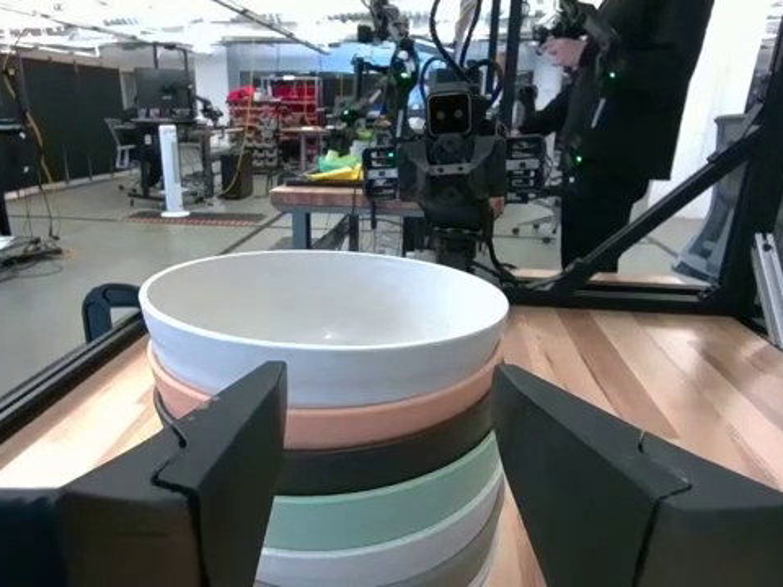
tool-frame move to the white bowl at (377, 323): 0.4 cm right, 5.8 cm down and 17.5 cm forward.
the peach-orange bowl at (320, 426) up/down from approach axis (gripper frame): 4.7 cm down.
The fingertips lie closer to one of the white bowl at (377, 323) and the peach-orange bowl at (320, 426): the peach-orange bowl.
